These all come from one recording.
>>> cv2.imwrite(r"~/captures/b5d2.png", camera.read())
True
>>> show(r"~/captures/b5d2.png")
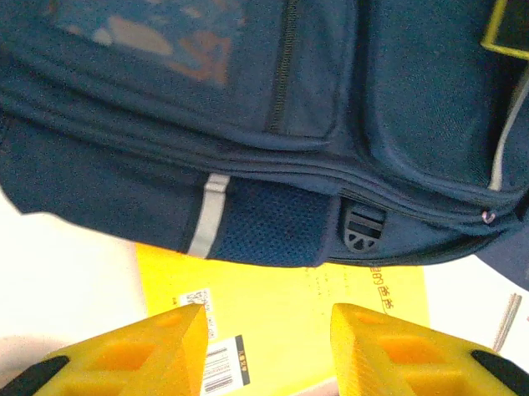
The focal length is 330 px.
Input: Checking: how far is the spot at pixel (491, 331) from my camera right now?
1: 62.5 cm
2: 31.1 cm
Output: 2
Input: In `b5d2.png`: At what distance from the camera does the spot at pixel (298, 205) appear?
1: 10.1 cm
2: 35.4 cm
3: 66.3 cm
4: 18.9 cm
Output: 4
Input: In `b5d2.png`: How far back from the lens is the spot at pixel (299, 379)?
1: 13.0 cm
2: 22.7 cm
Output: 2
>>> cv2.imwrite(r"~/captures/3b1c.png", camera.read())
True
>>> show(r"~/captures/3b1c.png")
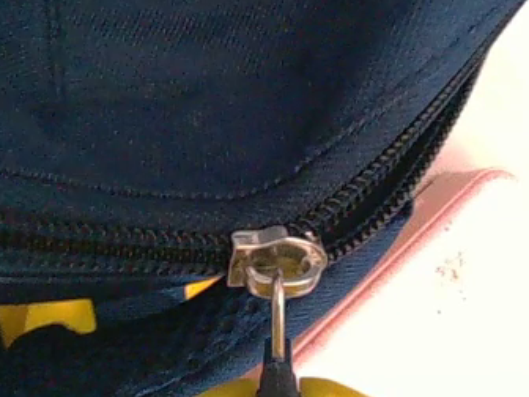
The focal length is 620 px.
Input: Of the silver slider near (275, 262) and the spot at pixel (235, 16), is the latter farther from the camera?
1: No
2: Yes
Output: 2
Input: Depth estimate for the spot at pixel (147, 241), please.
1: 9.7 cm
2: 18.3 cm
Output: 1
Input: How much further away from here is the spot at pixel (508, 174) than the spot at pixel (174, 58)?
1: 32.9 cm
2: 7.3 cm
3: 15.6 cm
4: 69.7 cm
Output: 2
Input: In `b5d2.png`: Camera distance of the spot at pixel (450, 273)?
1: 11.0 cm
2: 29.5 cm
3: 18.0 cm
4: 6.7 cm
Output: 2
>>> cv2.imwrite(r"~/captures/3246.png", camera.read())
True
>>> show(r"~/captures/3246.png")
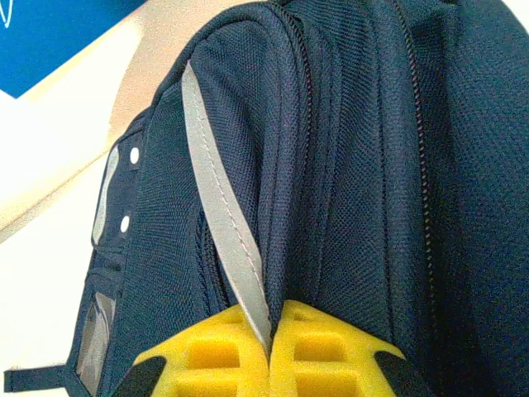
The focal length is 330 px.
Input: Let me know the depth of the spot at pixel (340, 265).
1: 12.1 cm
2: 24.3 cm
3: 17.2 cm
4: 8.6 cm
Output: 4
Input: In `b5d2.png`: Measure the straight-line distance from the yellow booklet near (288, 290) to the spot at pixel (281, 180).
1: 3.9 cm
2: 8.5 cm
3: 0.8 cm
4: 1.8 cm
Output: 2
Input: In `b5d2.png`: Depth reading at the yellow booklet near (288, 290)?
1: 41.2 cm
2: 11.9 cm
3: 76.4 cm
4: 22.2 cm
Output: 4
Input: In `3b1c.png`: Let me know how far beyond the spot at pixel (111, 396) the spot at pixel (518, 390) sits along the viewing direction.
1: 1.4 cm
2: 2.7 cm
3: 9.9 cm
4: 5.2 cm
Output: 3
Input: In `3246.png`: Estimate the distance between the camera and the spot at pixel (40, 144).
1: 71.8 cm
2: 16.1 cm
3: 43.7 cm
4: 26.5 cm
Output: 3
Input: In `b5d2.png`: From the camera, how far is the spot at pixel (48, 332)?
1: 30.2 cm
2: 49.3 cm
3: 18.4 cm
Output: 3
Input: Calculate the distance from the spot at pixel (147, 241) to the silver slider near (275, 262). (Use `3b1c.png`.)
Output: 2.0 cm.
